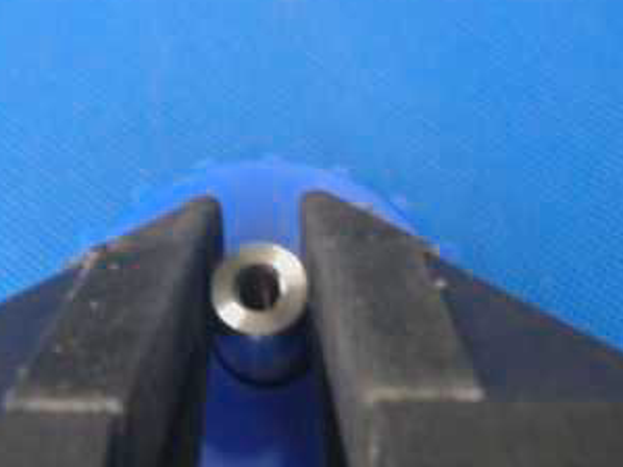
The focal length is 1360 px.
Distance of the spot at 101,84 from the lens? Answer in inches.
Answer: Maybe 9.1 inches.
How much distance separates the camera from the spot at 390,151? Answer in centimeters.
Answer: Estimated at 22.8 centimeters.
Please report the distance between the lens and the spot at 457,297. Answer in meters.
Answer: Close to 0.114 meters.
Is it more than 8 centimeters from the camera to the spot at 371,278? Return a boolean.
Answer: true
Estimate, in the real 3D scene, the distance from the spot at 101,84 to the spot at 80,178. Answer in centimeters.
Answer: Around 1.9 centimeters.
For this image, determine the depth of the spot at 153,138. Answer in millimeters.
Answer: Roughly 228 millimeters.
